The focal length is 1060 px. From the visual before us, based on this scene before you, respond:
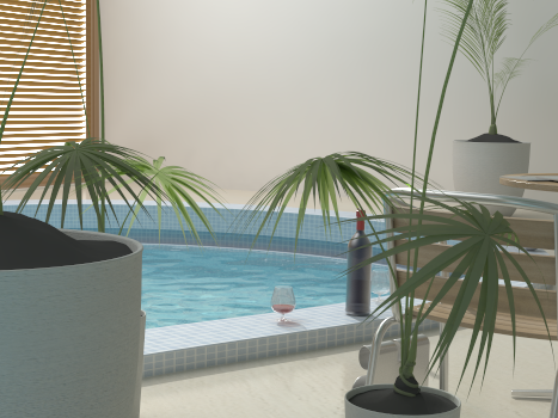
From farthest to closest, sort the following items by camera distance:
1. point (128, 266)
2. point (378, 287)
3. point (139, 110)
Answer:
1. point (139, 110)
2. point (378, 287)
3. point (128, 266)

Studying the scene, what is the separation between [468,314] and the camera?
3.02m

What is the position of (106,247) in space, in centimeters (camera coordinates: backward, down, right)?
(-228, 8, -37)

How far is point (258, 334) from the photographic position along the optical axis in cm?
396

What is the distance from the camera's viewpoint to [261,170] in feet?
36.9

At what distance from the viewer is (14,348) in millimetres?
1877

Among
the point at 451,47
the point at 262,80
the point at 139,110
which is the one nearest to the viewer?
the point at 451,47

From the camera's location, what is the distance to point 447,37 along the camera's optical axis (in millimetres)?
10206

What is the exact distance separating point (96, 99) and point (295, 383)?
896 cm

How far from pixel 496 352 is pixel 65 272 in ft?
8.36

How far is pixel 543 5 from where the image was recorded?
9.78 m

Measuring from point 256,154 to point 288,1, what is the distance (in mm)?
1620

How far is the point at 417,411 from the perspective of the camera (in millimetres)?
2184

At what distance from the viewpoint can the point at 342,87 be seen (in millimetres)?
10748

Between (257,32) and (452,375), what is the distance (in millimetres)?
7826

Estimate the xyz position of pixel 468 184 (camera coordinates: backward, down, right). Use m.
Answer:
(-8.99, -0.21, 1.60)

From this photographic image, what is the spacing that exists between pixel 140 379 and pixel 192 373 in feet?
2.06

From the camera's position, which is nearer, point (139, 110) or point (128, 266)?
point (128, 266)

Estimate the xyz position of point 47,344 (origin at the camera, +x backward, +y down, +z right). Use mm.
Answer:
(-1908, 246, -420)

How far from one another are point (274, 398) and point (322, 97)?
25.2 ft

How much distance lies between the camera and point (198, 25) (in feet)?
37.6

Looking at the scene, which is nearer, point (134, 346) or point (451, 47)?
point (134, 346)

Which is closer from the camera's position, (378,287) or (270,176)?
(378,287)
